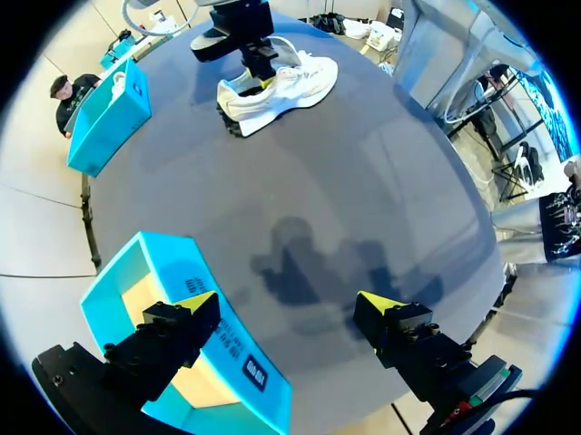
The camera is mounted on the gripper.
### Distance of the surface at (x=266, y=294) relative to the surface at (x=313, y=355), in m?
about 0.15m

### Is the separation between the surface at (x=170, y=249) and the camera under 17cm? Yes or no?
no

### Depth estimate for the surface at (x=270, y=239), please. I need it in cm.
about 33cm

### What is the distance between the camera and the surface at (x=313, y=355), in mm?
about 294mm

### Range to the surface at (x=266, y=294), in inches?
about 12in

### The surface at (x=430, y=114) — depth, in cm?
about 35cm

